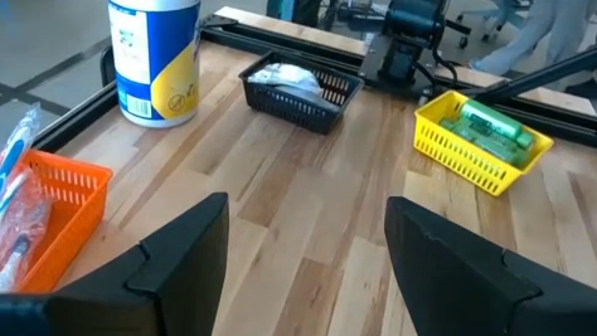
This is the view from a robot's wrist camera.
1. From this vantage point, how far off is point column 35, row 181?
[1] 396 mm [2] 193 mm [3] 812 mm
1
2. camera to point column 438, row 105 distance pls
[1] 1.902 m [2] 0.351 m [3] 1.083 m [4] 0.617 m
4
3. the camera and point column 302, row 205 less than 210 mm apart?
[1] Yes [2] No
2
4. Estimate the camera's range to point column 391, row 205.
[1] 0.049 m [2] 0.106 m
2
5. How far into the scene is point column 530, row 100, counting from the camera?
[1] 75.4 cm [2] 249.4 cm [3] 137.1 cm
1
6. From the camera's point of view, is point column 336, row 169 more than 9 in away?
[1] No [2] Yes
2
